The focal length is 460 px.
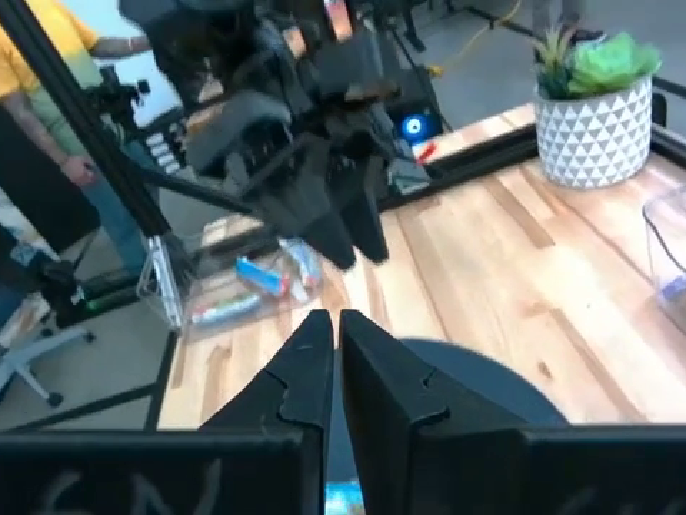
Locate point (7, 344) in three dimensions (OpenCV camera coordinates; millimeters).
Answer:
(-1672, 433, 2162)

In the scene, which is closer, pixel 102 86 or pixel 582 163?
pixel 582 163

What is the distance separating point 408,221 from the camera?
73.4cm

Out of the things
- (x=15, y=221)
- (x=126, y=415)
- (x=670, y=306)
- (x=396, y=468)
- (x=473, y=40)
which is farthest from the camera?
(x=473, y=40)

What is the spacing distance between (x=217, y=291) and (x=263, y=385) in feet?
2.31

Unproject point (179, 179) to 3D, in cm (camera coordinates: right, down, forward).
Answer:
(-25.7, -12.2, 70.8)

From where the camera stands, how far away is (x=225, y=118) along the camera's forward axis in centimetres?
23.6

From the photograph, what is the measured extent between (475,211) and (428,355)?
27.0cm

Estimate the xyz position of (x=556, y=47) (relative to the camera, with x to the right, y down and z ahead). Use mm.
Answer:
(269, -266, 612)

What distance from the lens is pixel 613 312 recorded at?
49.4 centimetres

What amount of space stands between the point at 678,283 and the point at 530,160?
0.33 m

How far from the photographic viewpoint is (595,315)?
49.7cm

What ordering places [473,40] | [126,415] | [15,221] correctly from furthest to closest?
[473,40] → [15,221] → [126,415]

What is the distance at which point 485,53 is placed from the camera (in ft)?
11.52

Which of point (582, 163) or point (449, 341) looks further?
point (582, 163)

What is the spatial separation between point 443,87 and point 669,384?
10.364 ft

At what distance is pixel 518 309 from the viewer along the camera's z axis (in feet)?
1.75

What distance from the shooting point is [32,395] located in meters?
2.09

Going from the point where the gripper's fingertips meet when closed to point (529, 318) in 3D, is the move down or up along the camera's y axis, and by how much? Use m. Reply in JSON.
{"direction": "down", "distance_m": 0.048}

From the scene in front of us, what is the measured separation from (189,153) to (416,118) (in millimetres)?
1943

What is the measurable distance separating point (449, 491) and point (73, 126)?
0.72 metres

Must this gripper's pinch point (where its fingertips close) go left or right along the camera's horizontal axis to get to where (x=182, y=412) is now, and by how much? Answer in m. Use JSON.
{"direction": "left", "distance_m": 0.204}

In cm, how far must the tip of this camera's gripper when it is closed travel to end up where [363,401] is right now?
2.6

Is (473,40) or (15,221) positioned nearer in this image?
(15,221)

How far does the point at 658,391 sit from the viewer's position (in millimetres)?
420

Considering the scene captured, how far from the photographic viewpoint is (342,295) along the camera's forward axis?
2.132 ft

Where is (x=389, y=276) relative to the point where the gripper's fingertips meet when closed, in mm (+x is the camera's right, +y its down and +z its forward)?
(62, 9, 539)
